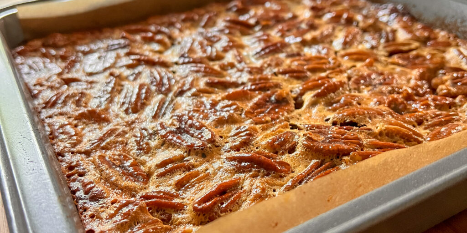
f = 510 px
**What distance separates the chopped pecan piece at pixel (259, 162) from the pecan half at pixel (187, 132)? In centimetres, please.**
3.8 cm.

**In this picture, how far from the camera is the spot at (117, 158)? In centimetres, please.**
22.0 cm.

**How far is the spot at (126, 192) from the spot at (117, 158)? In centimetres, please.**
2.0 cm.

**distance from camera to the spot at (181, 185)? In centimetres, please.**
20.9 cm.

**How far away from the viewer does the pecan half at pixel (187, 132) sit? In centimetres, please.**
23.2 cm.

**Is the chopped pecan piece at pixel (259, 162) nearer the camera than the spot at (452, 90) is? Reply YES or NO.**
YES.

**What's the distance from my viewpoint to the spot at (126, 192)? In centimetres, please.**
20.6 cm.

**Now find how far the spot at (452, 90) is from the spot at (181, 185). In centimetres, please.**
14.0 cm.

